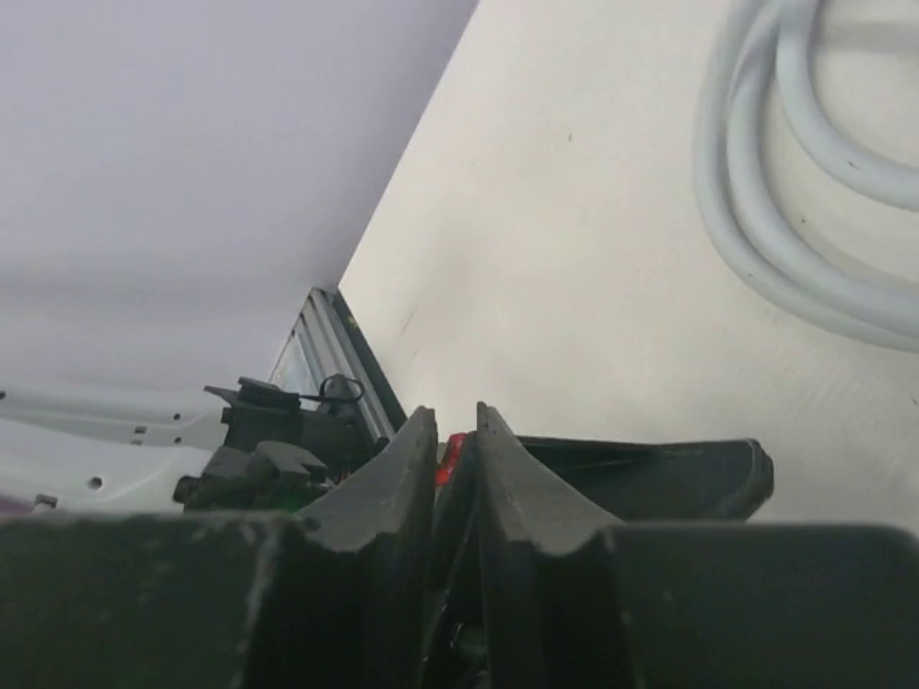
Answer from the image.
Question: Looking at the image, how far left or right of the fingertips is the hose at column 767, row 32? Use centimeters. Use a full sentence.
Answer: The arm's lateral step to align the jaws with the hose at column 767, row 32 is 17 cm to the right.

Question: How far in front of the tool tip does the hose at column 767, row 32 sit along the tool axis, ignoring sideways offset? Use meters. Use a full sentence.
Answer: The forward distance from the fingertips along the tool axis to the hose at column 767, row 32 is 0.25 m.

